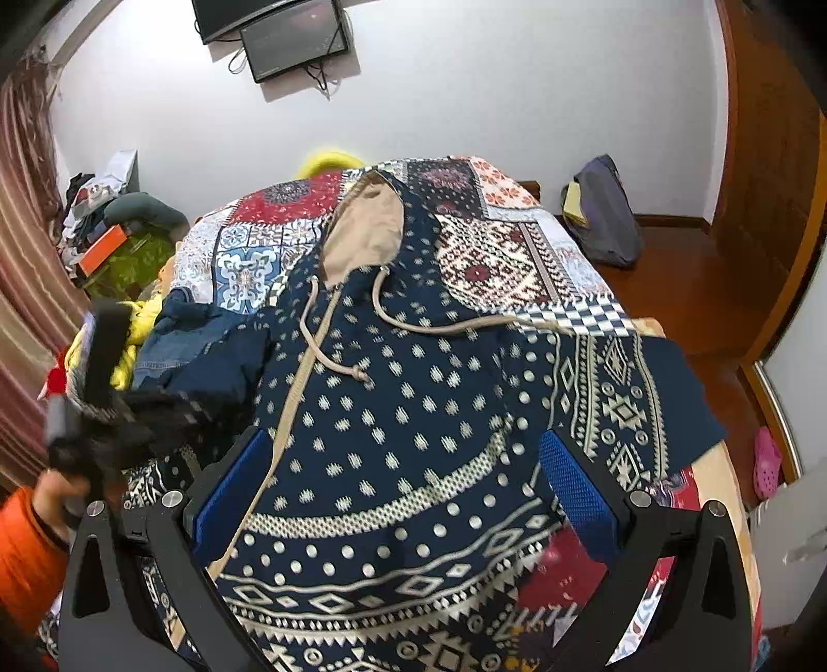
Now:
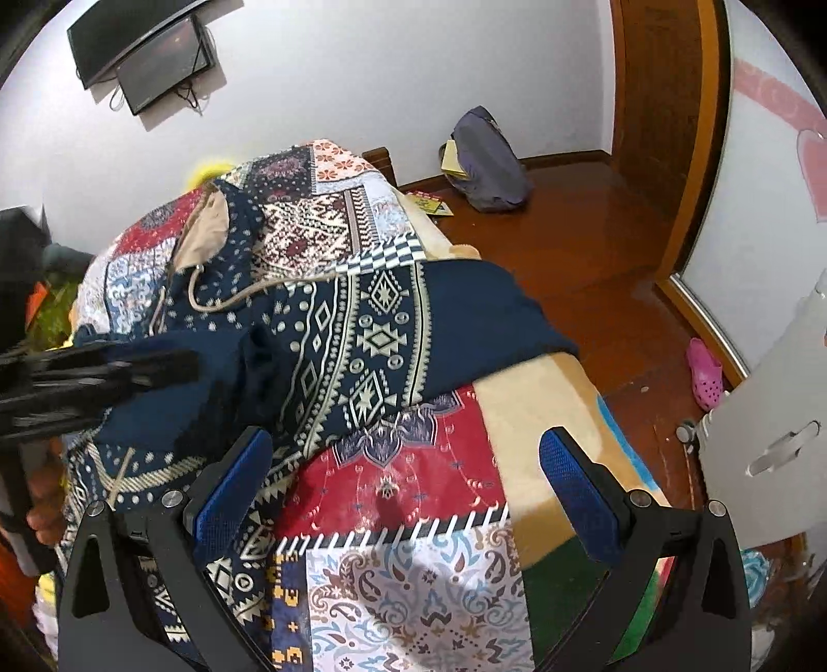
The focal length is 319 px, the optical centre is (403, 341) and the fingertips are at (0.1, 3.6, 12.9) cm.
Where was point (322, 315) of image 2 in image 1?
[566, 372]
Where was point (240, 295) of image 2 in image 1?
[464, 325]
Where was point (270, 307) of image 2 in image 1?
[501, 347]
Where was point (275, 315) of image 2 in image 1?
[513, 359]
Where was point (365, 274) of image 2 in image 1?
[599, 336]
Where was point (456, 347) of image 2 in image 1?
[680, 429]
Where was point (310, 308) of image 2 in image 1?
[556, 363]
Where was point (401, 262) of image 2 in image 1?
[615, 327]
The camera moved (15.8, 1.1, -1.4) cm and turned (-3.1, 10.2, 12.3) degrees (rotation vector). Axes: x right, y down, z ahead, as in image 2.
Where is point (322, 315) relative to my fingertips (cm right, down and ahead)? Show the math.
Match in image 1: (566, 372)
Lens distortion: too large to triangulate
Estimated depth ≈ 26.3 cm
Right of the camera = (x - centre x) · depth / focal length = (322 - 403) · 26.3 / 319 = -6.7 cm
Down from the camera = (y - centre y) · depth / focal length = (315 - 341) · 26.3 / 319 = -2.1 cm
From the fingertips = (right, down, depth) - fingertips = (-6.7, -2.1, 26.3) - (0.1, 3.6, 12.9) = (-6.8, -5.7, 13.4) cm
Between the fingers? no
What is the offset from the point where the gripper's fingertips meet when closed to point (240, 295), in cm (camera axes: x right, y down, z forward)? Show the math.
Match in image 1: (464, 325)
Lens distortion: too large to triangulate
Estimated depth ≈ 27.7 cm
Right of the camera ≈ -15.7 cm
Down from the camera ≈ -4.4 cm
From the fingertips = (right, down, depth) - fingertips = (-15.7, -4.4, 27.7) - (0.1, 3.6, 12.9) = (-15.8, -8.0, 14.8) cm
Between the fingers? no
